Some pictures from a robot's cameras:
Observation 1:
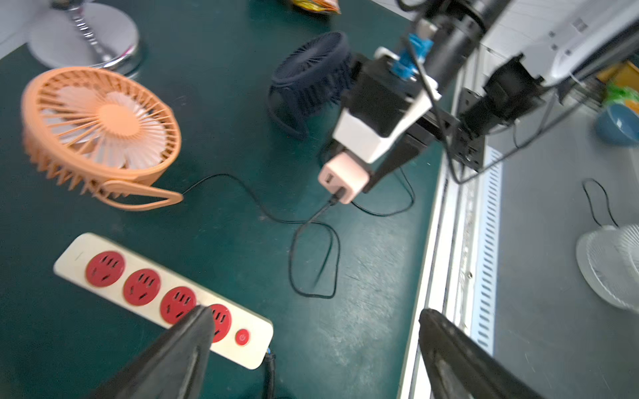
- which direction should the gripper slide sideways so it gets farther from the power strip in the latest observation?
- Right
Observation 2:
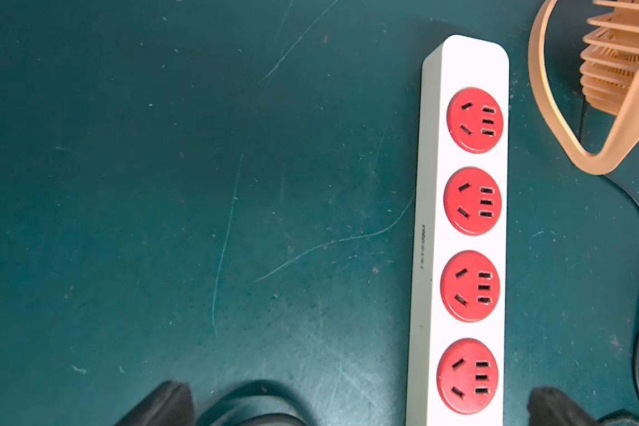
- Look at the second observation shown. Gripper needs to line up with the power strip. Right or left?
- Right
